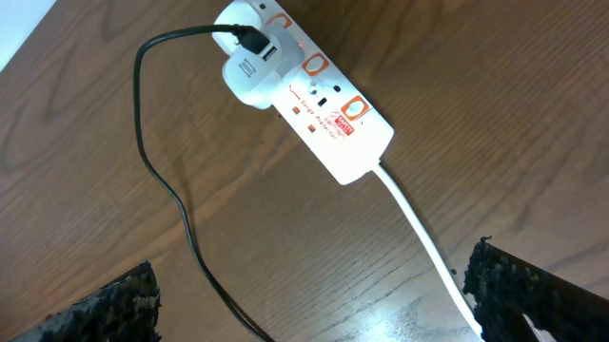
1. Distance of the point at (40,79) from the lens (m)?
0.401 m.
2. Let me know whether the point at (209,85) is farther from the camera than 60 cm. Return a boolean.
False
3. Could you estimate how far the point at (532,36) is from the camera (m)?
0.252 m.
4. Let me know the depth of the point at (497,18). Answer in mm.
259 mm.
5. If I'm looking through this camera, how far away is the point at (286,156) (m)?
0.308 m.
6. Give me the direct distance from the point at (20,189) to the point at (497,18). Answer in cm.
58.4 cm.
